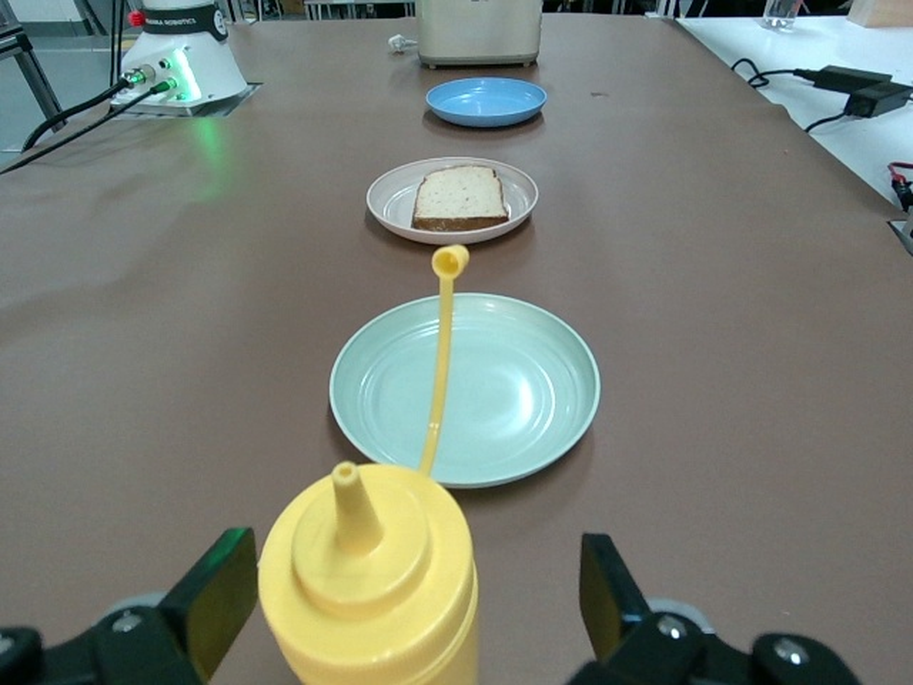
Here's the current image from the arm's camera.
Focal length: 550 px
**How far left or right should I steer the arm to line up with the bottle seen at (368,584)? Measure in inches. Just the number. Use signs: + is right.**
-0.5

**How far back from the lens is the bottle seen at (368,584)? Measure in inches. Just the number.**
5.6

